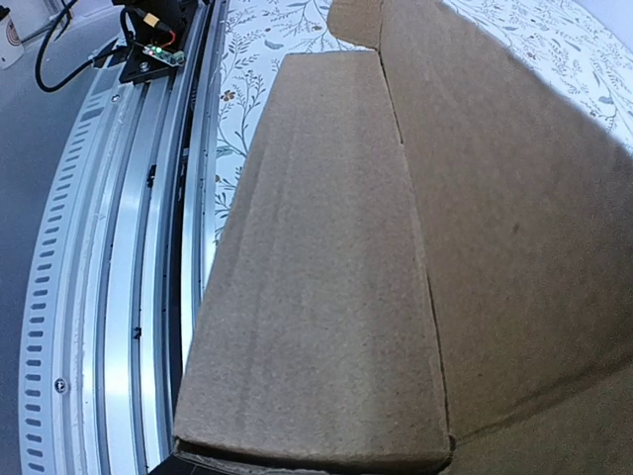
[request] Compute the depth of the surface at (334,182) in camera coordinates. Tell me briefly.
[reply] The camera is separated from the surface at (334,182) by 9.1 cm.
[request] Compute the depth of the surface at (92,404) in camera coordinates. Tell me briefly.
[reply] The camera is separated from the surface at (92,404) by 16.5 cm.
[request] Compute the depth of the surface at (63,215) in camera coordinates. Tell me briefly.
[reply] The camera is separated from the surface at (63,215) by 23.0 cm.
